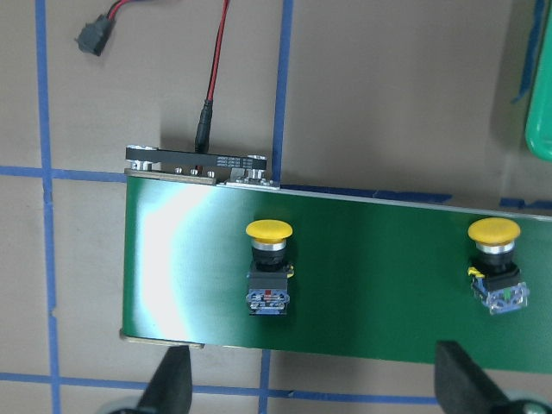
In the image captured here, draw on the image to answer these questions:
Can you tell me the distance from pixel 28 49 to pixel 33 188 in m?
0.138

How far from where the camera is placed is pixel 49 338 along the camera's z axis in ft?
1.456

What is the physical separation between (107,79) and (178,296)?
225 mm

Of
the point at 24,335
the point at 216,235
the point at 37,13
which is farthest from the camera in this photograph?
the point at 24,335

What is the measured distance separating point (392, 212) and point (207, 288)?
0.177m

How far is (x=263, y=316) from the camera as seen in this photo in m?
0.363

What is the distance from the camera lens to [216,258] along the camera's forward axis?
0.354 metres

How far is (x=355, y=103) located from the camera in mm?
401

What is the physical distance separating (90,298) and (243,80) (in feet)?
0.936

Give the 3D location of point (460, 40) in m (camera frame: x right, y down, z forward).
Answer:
(0.178, -0.165, 0.391)

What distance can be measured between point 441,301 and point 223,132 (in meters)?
0.263

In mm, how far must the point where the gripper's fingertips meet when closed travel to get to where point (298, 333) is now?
214

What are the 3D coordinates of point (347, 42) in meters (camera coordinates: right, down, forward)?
(0.067, -0.162, 0.391)

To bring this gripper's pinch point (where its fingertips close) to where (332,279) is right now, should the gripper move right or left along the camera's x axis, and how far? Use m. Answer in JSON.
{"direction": "right", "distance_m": 0.036}

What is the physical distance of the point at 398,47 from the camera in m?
0.392

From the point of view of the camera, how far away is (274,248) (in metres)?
0.346

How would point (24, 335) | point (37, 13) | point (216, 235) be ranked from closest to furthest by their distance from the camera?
point (216, 235) < point (37, 13) < point (24, 335)

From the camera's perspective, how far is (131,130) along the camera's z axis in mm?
405

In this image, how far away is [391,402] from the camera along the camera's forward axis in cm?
45.9

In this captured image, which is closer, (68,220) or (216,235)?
(216,235)

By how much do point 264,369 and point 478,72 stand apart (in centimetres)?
38.6

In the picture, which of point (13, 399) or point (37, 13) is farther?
point (13, 399)

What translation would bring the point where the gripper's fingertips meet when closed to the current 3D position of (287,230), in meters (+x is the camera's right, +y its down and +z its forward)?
(-0.004, -0.038, 0.185)

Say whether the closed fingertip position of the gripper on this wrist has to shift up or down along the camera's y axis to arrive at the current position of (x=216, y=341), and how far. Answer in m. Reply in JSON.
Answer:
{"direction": "down", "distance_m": 0.065}

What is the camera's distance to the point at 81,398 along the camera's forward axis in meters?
0.457

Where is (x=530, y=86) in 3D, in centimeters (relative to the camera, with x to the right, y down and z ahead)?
(25.3, -12.2, 39.9)

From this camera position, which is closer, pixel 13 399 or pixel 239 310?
pixel 239 310
